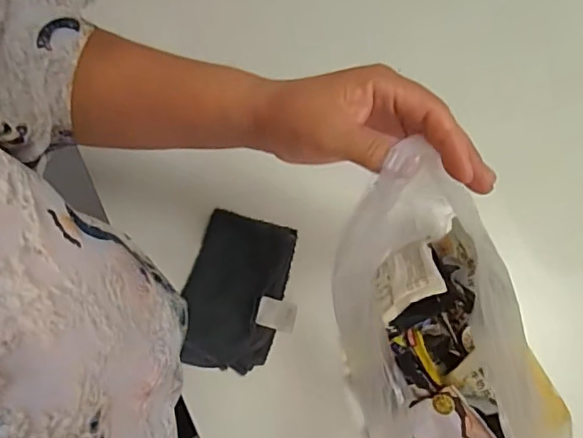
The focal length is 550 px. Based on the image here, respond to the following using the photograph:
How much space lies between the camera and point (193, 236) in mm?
625

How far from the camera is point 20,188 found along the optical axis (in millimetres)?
278

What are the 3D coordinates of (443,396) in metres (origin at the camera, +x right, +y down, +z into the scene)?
(0.138, 0.161, 0.490)

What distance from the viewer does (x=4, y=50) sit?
342mm

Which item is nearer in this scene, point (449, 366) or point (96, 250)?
point (96, 250)

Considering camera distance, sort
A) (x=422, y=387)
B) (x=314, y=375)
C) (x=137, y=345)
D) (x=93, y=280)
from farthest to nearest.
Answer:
1. (x=314, y=375)
2. (x=422, y=387)
3. (x=137, y=345)
4. (x=93, y=280)

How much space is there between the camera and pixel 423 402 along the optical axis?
0.51 meters

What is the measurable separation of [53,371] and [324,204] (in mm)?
377

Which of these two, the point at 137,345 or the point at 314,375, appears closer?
the point at 137,345

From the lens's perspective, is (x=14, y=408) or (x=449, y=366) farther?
(x=449, y=366)

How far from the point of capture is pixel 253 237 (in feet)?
1.96

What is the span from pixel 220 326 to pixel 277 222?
128 mm

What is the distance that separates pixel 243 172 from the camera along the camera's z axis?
23.54 inches

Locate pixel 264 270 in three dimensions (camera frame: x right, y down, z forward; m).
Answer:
(-0.028, 0.055, 0.583)

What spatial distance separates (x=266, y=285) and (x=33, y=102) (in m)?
0.31

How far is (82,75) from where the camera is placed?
358mm

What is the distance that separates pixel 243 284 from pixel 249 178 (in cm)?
11.4

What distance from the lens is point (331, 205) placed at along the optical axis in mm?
595

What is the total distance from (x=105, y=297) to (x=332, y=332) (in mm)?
353

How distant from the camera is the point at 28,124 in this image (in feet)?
1.11

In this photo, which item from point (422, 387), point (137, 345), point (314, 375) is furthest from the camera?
point (314, 375)

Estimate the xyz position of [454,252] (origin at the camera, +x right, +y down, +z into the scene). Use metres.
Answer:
(0.166, 0.034, 0.547)

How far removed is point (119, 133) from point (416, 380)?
0.33m
